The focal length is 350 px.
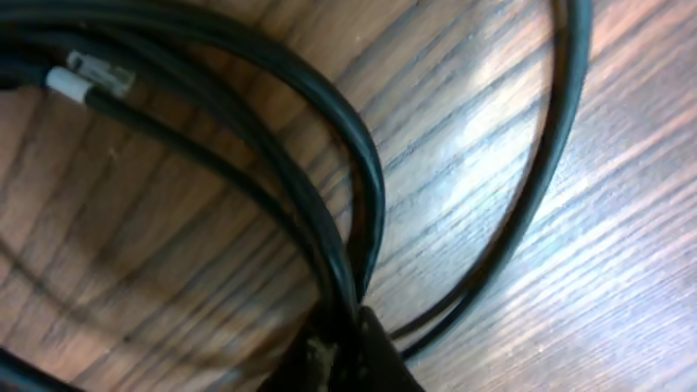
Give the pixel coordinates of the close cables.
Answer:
(373,196)

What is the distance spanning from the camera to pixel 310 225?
3.09 inches

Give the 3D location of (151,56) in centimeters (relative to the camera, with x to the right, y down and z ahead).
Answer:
(-3.6, -2.5, 6.3)

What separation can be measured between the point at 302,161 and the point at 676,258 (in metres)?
0.107

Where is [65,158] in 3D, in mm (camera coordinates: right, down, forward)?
(-58, -8, 72)

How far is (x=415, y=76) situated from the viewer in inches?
2.72

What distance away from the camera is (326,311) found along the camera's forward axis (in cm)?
8.5

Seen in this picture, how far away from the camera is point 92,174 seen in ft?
0.243

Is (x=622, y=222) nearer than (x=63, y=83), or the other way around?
(x=63, y=83)

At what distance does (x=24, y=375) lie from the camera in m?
0.098

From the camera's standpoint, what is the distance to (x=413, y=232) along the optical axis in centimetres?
8.7

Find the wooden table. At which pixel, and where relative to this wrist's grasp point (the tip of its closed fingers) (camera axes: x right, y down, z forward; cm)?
(489,109), offset (3.0, -5.2, -2.2)

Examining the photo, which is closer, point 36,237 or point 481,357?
point 36,237

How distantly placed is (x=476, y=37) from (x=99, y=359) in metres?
0.128

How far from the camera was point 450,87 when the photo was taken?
7.1 centimetres

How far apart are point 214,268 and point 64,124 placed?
0.143 feet

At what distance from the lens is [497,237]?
90 millimetres

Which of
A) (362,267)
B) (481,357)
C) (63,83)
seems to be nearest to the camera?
(63,83)

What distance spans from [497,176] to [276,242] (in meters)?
0.054
